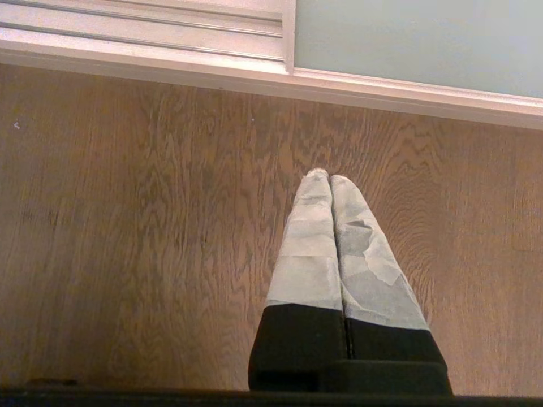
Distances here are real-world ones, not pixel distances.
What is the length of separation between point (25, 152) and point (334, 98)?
0.53 m

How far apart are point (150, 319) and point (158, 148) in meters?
0.28

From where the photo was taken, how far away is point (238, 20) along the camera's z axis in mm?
577

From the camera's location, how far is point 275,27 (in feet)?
1.88

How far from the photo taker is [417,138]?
0.61 meters

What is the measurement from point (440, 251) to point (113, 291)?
541mm

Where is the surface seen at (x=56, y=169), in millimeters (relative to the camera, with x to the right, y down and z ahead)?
(-360, -57, 628)

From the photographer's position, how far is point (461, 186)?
1.986 feet

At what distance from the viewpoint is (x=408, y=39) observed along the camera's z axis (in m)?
0.44

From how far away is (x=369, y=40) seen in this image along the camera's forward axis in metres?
0.46

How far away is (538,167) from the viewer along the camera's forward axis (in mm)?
607

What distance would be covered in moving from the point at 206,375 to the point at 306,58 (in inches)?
20.02

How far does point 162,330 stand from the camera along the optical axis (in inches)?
23.26

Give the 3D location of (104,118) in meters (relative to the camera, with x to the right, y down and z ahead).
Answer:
(-0.284, -0.144, 0.635)

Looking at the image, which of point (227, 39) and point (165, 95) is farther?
point (165, 95)

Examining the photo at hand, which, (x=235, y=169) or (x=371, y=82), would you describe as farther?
(x=235, y=169)

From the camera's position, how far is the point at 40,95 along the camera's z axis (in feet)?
2.11

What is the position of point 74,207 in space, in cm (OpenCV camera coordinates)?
(-32.6, 0.6, 61.9)

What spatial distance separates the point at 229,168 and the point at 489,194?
44.8 centimetres

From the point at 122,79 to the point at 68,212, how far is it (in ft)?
0.80

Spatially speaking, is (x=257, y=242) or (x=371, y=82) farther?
(x=257, y=242)
